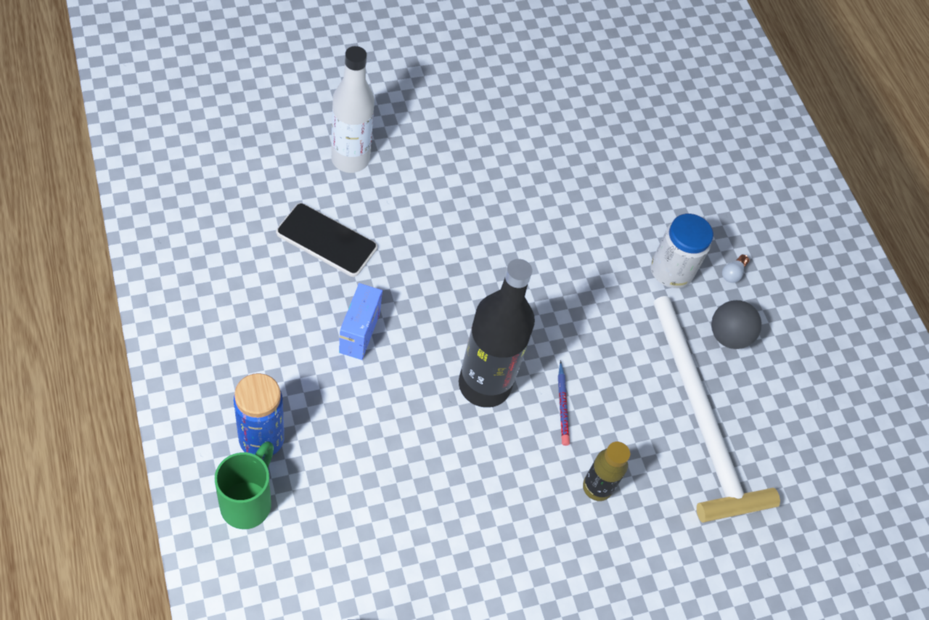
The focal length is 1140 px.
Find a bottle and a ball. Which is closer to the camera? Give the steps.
Bottle: pixel (498, 340), depth ≈ 141.1 cm
Ball: pixel (736, 324), depth ≈ 161.3 cm
Comparison: 141.1 < 161.3
Answer: bottle
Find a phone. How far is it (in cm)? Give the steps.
Location: (326, 239)
Edges: (286, 217), (367, 261)
Apparent span = √((367 − 286)² + (261 − 217)²) = 92 px
Real span ≈ 13.9 cm
Depth = focal length × real span / apparent span = 1140 × 13.9 / 92 = 172.2 cm
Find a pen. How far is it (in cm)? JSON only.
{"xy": [563, 406], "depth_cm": 157.6}
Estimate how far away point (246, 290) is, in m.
1.621
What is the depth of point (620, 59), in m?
1.932
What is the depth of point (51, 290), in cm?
261.7
